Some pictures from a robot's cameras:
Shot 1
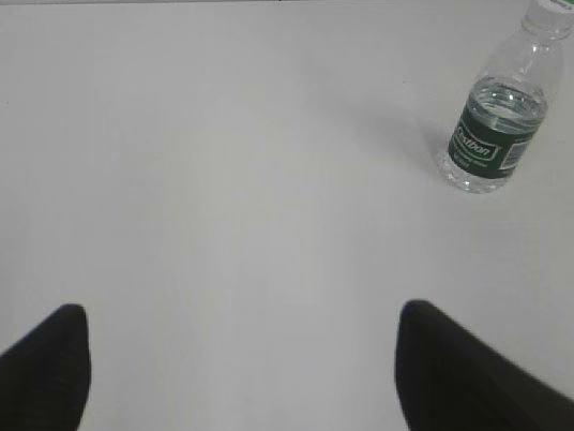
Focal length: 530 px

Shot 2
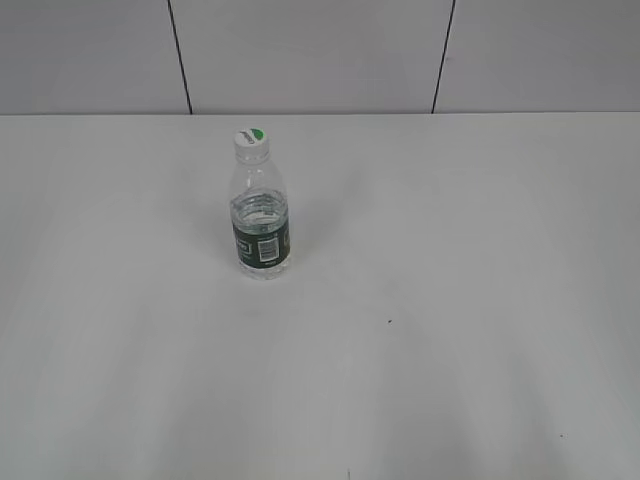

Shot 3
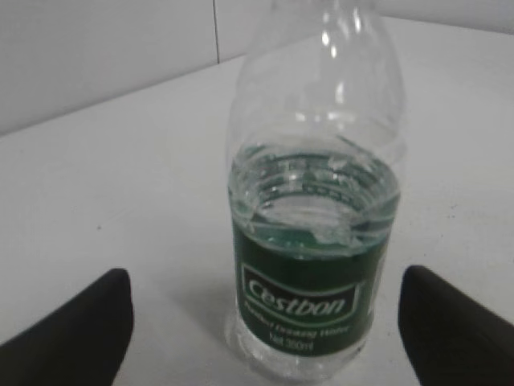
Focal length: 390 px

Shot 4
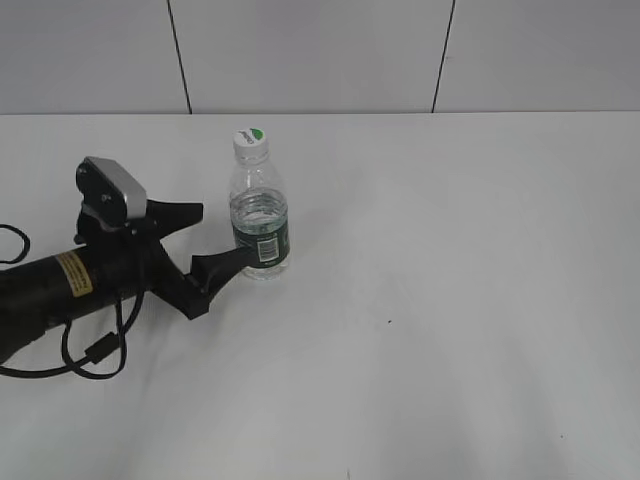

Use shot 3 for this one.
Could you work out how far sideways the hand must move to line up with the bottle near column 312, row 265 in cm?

Right 1.5 cm.

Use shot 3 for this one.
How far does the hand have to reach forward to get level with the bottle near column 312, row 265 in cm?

0.9 cm.

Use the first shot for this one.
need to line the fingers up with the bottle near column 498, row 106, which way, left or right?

Right.

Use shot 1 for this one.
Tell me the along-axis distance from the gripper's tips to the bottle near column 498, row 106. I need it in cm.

32.1 cm.

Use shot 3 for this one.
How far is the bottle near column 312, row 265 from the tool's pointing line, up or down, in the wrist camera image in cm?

Up 0.5 cm.

